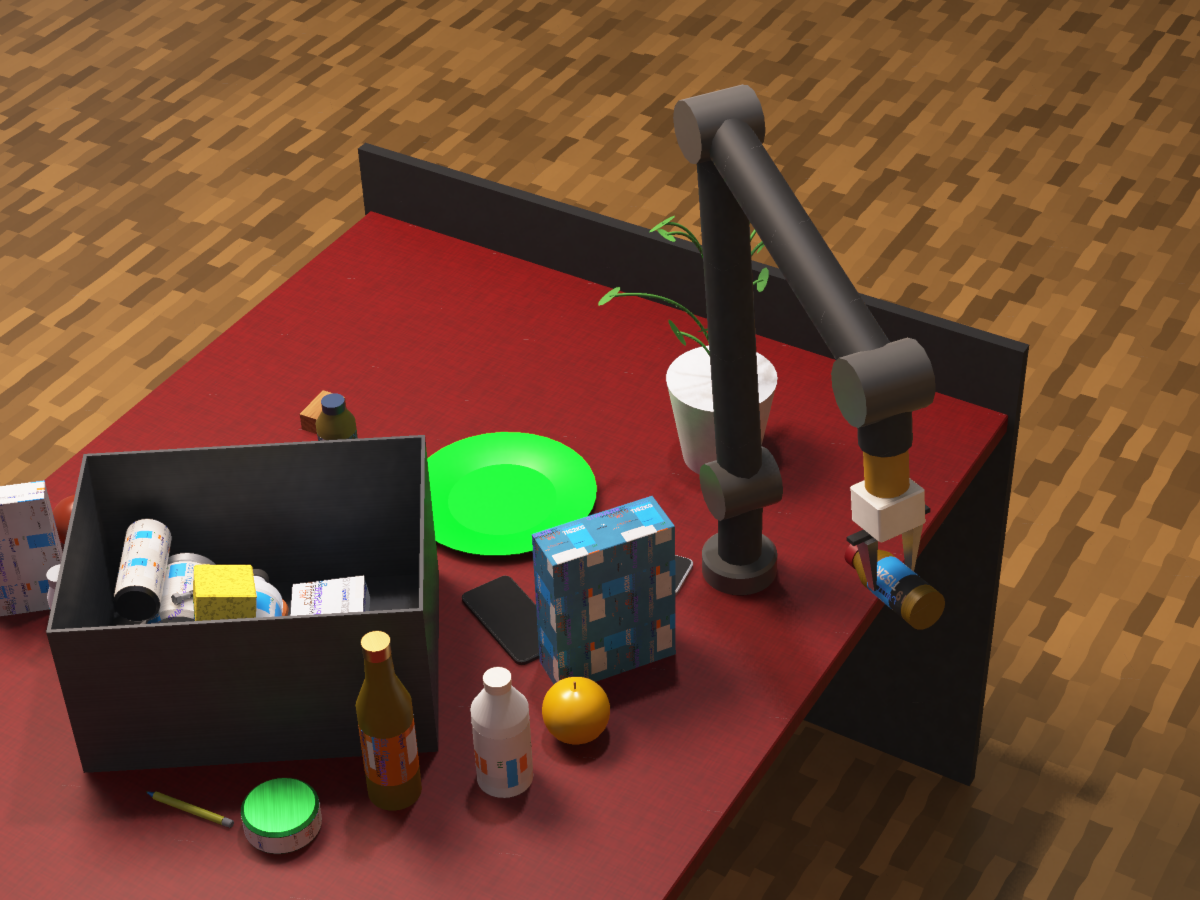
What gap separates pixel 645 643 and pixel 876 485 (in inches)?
18.38

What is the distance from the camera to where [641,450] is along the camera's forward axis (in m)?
2.807

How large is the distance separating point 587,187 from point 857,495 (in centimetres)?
263.6

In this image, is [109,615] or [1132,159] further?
[1132,159]

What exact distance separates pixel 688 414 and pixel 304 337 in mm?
642

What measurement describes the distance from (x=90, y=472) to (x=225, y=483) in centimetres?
15.7

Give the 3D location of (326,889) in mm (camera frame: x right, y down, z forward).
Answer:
(-291, 467, 2251)

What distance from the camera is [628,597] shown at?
241.8 centimetres

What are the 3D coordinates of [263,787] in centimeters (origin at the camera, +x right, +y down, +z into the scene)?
(-36.8, 36.9, 231.9)

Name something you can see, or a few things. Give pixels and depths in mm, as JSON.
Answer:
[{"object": "phone", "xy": [506, 617], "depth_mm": 2555}]

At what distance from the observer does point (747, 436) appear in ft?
8.087

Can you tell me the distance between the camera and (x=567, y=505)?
271.0 centimetres

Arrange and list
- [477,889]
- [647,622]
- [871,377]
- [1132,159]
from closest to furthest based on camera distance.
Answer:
[871,377] → [477,889] → [647,622] → [1132,159]

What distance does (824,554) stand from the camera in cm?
263.9

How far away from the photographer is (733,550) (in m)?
2.562

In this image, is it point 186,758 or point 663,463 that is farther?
point 663,463

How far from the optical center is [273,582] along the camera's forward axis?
2622 millimetres

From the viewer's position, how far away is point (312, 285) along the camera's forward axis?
3.125 meters
